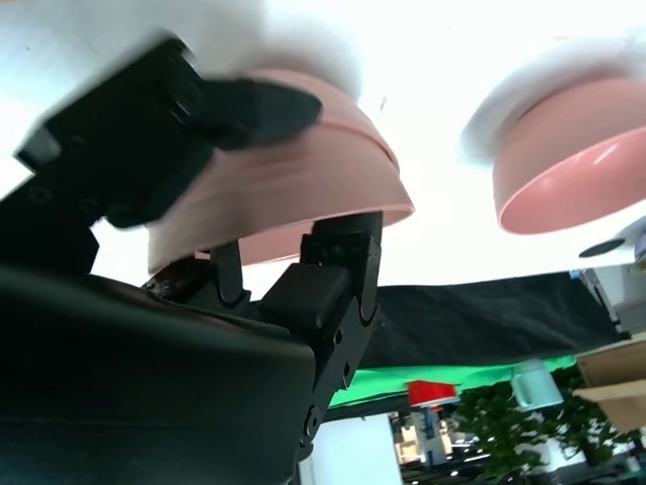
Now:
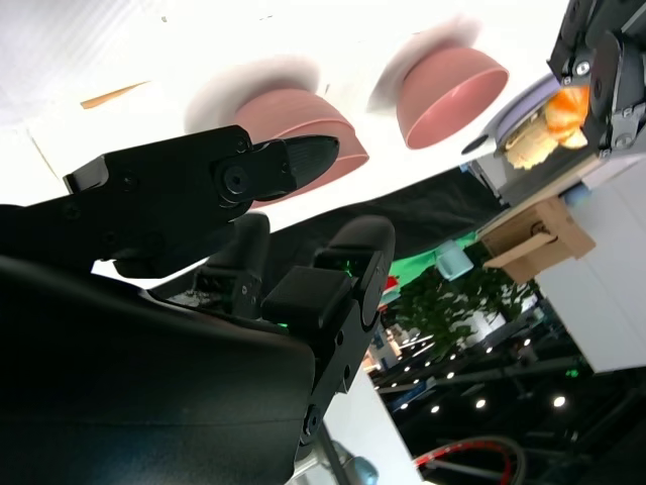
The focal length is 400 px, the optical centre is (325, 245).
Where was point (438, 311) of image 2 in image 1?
[504, 424]
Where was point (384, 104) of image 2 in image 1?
[476, 155]
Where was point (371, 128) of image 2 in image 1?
[451, 189]
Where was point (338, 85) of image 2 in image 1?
[399, 106]
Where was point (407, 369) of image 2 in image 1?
[454, 473]
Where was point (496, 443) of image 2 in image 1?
out of view
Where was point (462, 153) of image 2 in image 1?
[581, 255]
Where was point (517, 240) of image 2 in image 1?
[625, 376]
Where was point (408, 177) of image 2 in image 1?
[497, 269]
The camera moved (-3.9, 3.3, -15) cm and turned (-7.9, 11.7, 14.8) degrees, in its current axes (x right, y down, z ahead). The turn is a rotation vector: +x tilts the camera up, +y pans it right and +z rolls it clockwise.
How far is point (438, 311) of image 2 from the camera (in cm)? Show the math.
In image 1: (504, 424)
Lens distortion: small
Corrected for the turn = (504, 424) rotated by (7.9, -11.7, -14.8) degrees = (436, 316)
Parallax in y = 316 − 311 = 5 px, too small to triangulate
Depth ≈ 410.5 cm
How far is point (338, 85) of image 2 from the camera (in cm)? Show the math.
In image 1: (399, 106)
Lens distortion: small
Corrected for the turn = (399, 106) rotated by (7.9, -11.7, -14.8) degrees = (272, 38)
Parallax in x = 272 − 338 = -66 px
Pixels from centre = 272 − 325 = -53 px
Depth = (focal length × move right − pixels from centre × move ahead) / parallax = (400 × (-3.9) − (-53) × (-15)) / (-66) = (-1560 − 795) / (-66) = -2355 / (-66) = 35.7 cm
